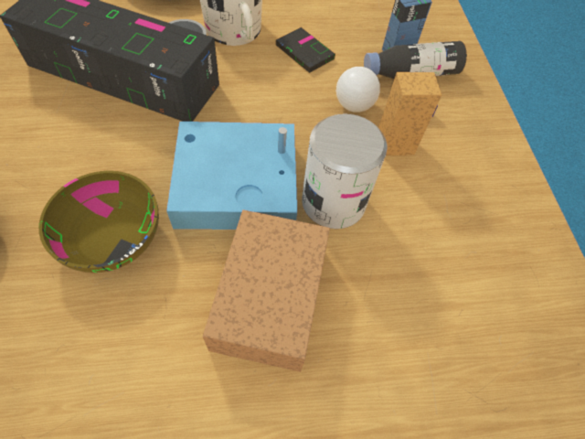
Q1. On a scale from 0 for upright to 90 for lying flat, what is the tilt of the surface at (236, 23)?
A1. ~3°

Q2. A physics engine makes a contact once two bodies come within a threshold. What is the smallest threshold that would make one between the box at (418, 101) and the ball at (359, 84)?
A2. ~2.8 cm

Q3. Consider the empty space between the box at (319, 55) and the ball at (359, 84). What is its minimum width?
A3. ~5.8 cm

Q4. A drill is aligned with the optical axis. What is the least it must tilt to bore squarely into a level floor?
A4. ~31°

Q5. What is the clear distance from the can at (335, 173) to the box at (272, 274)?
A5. ~2.7 cm

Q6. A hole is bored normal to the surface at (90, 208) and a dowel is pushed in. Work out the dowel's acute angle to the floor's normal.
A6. ~40°

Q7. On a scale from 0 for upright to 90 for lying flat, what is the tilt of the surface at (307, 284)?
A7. ~90°

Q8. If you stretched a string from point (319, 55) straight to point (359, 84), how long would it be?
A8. ~11.7 cm

